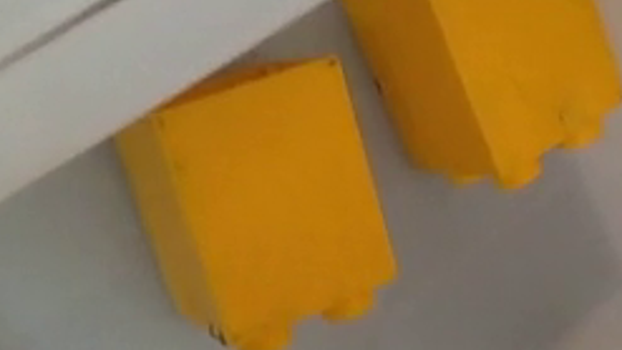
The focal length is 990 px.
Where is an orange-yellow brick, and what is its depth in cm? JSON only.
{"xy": [479, 31], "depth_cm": 16.6}
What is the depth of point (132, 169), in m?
0.167
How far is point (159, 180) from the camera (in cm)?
15.4
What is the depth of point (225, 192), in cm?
15.1
